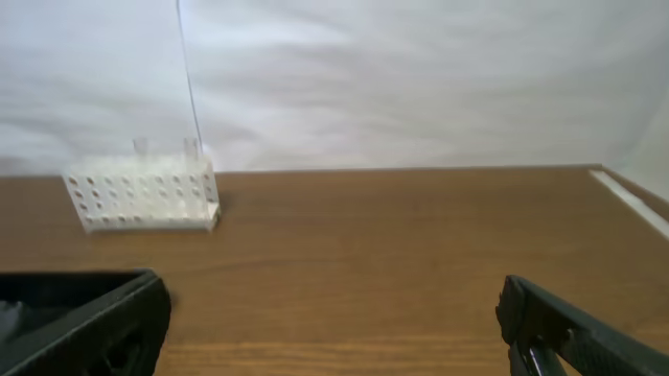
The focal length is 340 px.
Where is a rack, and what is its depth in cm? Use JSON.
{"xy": [141, 195], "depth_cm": 45.7}
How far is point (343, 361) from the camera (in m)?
0.296
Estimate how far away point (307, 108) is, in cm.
59.9
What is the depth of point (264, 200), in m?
0.552
